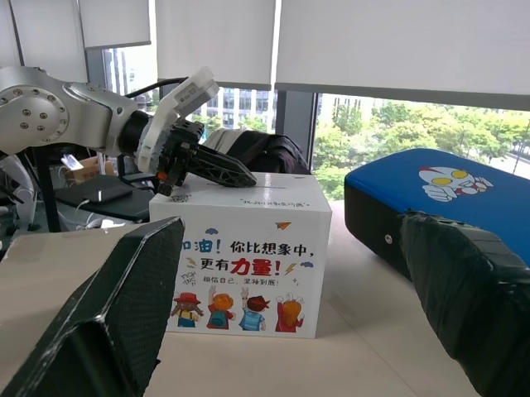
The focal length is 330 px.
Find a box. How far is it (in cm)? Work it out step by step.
Position in the image: (252, 262)
Opposite edges: (234, 334), (241, 189)
Span in pixels = √((241 - 234)² + (334 - 189)²) = 145 px
True span ≈ 14.6 cm
Distance = focal length · true span / span in pixels = 330 · 14.6 / 145 = 33.2 cm
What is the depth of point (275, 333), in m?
0.33
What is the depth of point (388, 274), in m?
0.45
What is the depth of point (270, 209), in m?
0.29
